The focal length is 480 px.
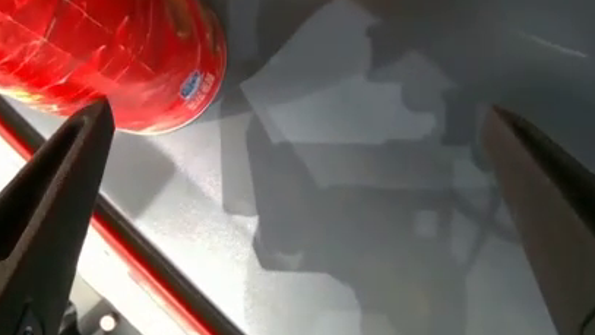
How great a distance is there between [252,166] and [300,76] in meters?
0.048

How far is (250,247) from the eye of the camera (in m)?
0.221

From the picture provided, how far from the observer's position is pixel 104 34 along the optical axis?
10.7 cm

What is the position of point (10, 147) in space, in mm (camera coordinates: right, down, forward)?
(-138, -10, 220)

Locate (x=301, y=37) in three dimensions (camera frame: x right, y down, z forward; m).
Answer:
(0.002, -0.063, 0.226)

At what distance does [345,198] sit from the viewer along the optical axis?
222 mm

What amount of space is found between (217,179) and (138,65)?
0.321ft

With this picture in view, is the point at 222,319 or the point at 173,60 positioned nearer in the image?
the point at 173,60

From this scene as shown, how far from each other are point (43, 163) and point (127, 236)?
5.34 inches

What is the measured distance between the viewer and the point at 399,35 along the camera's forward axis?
0.744 feet

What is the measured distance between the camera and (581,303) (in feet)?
0.289

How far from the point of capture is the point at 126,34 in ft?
0.379

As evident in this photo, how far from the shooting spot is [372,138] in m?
0.224

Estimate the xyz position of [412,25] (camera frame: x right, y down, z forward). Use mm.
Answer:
(55, -68, 227)

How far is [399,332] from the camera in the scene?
0.219 metres

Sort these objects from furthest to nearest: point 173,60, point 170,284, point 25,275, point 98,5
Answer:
point 170,284
point 173,60
point 98,5
point 25,275

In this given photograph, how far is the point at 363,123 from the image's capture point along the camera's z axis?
0.224 meters

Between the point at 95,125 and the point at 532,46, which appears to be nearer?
the point at 95,125

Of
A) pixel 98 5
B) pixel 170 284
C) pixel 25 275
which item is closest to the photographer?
pixel 25 275

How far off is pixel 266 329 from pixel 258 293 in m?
0.016

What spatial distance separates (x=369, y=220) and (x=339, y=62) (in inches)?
2.94

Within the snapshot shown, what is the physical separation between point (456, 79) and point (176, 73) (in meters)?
0.133
